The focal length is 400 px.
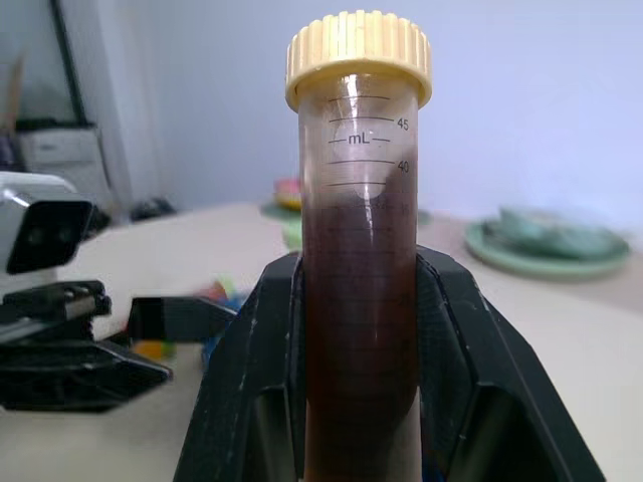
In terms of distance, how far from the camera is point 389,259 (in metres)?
0.081

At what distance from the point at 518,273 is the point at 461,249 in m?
0.098

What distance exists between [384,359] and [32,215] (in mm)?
176

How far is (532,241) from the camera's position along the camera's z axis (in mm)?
457

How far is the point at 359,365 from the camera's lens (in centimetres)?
8.1

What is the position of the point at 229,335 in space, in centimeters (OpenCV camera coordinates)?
(-1.4, 1.6, 6.6)

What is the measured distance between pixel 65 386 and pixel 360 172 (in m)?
0.133

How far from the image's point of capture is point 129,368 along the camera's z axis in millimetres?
141

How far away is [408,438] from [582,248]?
0.465 metres

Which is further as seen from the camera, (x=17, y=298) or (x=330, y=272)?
(x=17, y=298)

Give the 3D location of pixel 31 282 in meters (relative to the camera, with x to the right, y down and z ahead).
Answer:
(-0.136, 0.020, 0.188)

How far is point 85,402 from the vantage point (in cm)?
14.3

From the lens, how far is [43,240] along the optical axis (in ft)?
0.607

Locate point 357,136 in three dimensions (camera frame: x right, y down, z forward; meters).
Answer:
(0.009, -0.021, 0.081)

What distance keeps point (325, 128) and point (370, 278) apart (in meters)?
0.033

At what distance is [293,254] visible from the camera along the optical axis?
95mm

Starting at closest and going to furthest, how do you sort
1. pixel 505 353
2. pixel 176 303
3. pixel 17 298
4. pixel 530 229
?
pixel 505 353 < pixel 17 298 < pixel 176 303 < pixel 530 229

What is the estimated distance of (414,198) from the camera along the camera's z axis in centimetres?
8.7

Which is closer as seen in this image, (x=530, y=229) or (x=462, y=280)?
(x=462, y=280)

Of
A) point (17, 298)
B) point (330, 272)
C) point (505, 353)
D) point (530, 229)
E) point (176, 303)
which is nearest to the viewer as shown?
point (505, 353)

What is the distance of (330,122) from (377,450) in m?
0.069

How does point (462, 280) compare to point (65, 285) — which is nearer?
point (462, 280)

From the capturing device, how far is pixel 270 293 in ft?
0.249
